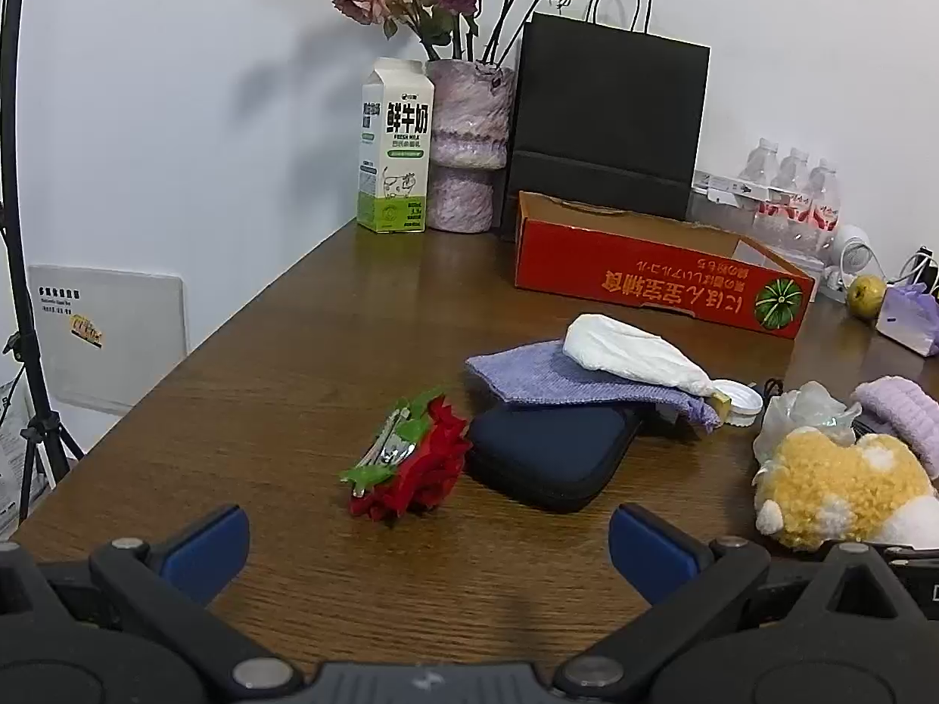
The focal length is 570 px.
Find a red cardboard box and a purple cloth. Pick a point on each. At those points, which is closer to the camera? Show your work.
Red cardboard box: pixel (573, 249), depth ≈ 52.7 cm
Purple cloth: pixel (536, 373), depth ≈ 31.5 cm
Depths: 31.5 < 52.7
Closer: purple cloth
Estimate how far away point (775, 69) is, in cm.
68.8
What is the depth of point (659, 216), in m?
0.716
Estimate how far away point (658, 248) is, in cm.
51.1
